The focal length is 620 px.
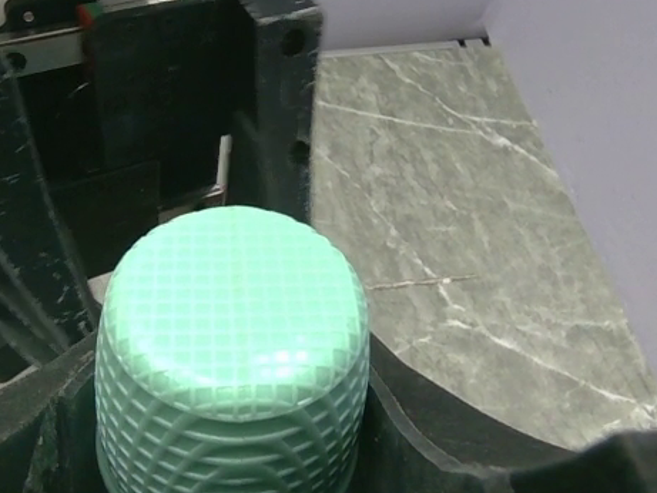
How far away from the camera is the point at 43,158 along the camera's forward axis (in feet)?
0.54

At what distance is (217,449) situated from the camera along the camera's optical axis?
0.244ft

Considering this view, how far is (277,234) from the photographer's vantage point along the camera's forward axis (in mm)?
90

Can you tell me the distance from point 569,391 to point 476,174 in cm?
22.1

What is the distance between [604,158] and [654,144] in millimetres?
57

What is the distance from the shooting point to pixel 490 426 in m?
0.08

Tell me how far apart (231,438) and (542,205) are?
0.59 meters

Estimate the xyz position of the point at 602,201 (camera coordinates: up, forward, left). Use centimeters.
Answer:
(4.1, 59.7, -24.9)

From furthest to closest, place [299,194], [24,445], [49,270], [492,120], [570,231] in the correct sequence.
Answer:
[492,120], [570,231], [299,194], [49,270], [24,445]

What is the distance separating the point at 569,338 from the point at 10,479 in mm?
548

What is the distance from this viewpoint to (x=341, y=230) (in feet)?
1.89

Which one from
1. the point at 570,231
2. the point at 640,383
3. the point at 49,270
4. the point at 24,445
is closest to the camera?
the point at 24,445

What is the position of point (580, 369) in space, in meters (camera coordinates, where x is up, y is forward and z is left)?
(-0.103, 0.542, -0.209)

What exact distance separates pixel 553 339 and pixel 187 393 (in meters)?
0.53

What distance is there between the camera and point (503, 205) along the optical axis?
2.024 feet

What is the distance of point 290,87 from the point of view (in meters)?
0.17

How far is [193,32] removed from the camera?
0.16m

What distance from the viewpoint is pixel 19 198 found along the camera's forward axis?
0.14 meters

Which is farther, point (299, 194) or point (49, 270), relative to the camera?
point (299, 194)

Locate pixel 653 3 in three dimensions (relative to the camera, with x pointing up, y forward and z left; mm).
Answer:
(195, 526, -259)

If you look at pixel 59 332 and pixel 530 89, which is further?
pixel 530 89

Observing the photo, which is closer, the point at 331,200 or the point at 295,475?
the point at 295,475
